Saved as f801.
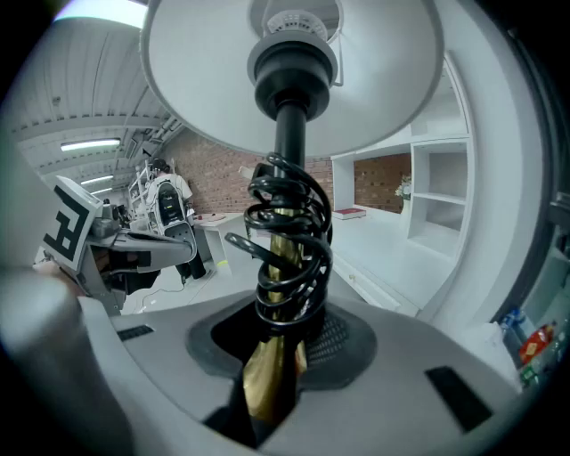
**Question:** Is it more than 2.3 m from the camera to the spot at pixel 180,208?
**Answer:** no

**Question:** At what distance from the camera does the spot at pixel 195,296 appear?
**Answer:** 1.30 m from the camera.

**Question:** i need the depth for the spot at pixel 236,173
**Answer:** I'd estimate 1.77 m.

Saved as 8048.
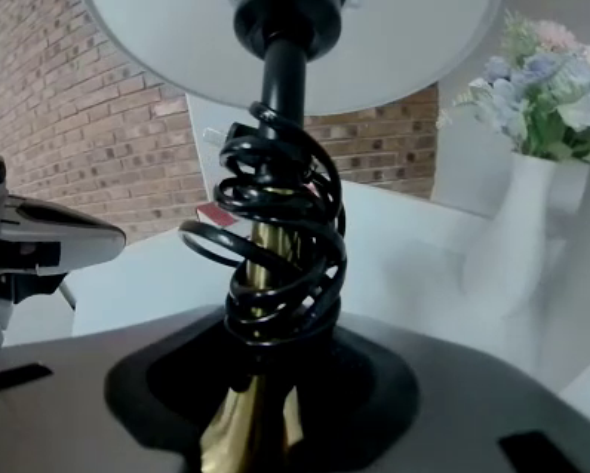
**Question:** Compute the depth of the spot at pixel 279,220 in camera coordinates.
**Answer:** Estimated at 0.08 m.

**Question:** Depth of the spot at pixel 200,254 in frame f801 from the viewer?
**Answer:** It's about 1.90 m away.

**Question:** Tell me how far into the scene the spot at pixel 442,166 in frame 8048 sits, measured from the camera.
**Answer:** Around 0.77 m.

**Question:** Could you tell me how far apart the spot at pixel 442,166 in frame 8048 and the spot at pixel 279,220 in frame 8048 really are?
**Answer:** I get 0.94 m.

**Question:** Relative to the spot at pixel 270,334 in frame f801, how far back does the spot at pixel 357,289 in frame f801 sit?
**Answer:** My estimate is 0.43 m.

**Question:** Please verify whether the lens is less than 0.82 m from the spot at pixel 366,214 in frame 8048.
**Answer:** yes

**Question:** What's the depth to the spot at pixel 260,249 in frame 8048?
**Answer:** 0.08 m from the camera.

